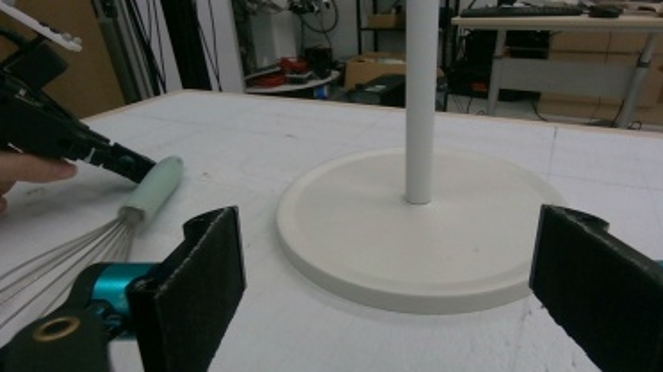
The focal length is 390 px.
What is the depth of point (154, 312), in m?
0.063
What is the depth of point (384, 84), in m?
1.859
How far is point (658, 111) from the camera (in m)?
2.102
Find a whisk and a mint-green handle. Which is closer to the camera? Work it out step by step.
Whisk: pixel (25, 292), depth ≈ 23.7 cm
Mint-green handle: pixel (138, 209), depth ≈ 29.0 cm
Depths: 23.7 < 29.0
Closer to the camera: whisk
